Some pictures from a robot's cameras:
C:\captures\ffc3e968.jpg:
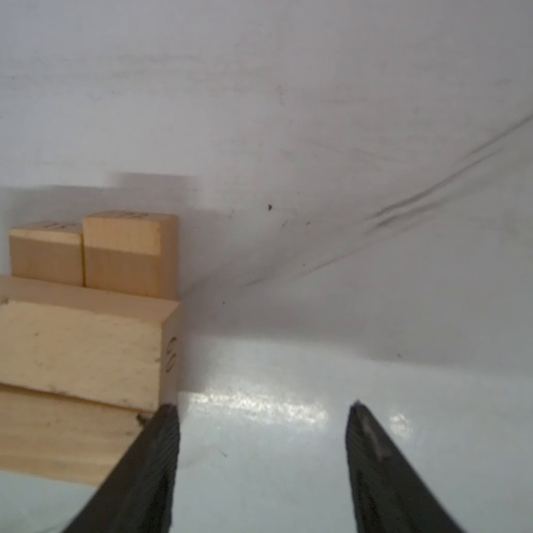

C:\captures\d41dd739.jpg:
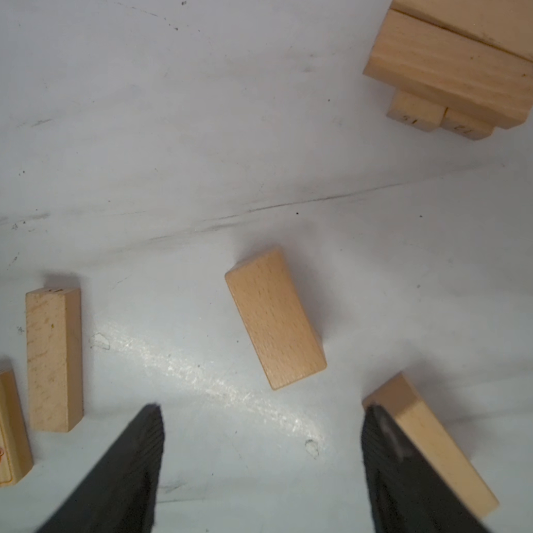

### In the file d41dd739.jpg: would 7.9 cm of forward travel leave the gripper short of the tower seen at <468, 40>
Yes.

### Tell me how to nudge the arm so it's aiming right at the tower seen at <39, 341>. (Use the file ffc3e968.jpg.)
5.9 cm left, 2.0 cm up.

